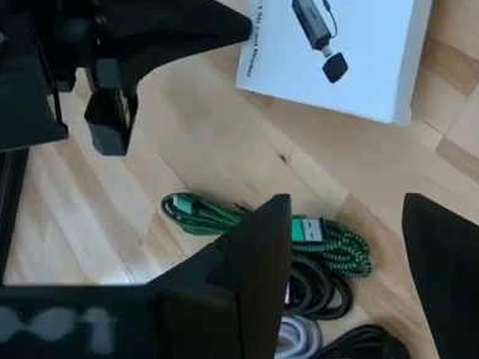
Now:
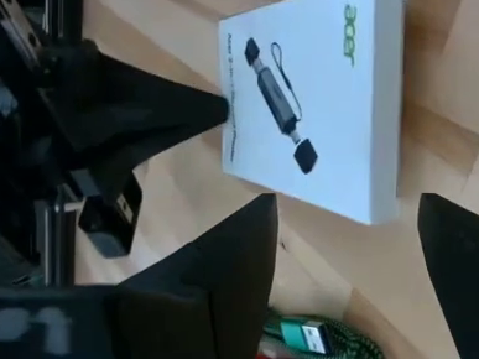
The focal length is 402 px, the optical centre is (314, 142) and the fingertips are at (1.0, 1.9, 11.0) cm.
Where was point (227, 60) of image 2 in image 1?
out of view
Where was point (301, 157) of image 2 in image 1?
[330, 69]
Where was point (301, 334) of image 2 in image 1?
[300, 226]
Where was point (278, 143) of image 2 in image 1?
[306, 57]
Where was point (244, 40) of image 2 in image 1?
out of view
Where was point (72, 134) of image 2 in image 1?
[108, 23]
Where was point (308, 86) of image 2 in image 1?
[348, 8]
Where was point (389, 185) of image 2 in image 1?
[407, 96]
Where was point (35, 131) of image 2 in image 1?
[71, 12]
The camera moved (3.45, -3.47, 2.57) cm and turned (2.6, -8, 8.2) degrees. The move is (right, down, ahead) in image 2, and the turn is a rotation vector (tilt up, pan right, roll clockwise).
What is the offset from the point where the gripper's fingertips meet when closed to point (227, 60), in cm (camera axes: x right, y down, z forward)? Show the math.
In image 1: out of view, so can't triangulate
Depth by eye ≈ 22.2 cm
Right of the camera = (x − centre x) × depth / focal length = (227 − 314) × 22.2 / 402 = -4.8 cm
Down from the camera = (y − centre y) × depth / focal length = (60 − 142) × 22.2 / 402 = -4.5 cm
From the fingertips = (right, down, depth) − fingertips = (-4.8, -4.5, 22.2) − (1.0, 1.9, 11.0) = (-5.8, -6.4, 11.2) cm
Between the fingers? no
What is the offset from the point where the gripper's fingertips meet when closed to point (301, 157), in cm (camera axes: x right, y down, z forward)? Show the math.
In image 1: (330, 69)
Lens distortion: small
Without the rotation = (330, 69) rotated by (-2.6, 8, -8.2) degrees = (377, 81)
Disparity in x = 377 − 301 = 76 px
Pixels from centre = 377 − 314 = 63 px
Depth = (focal length × move right − pixels from centre × move ahead) / disparity = (402 × 3.45 − 63 × 2.57) / 76 = (1386.9 − 161.91) / 76 = 1224.99 / 76 = 16.1 cm
Right of the camera = (x − centre x) × depth / focal length = (301 − 314) × 16.1 / 402 = -0.5 cm
Down from the camera = (y − centre y) × depth / focal length = (157 − 142) × 16.1 / 402 = 0.6 cm
From the fingertips = (right, down, depth) − fingertips = (-0.5, 0.6, 16.1) − (1.0, 1.9, 11.0) = (-1.5, -1.3, 5.1) cm
Between the fingers? no
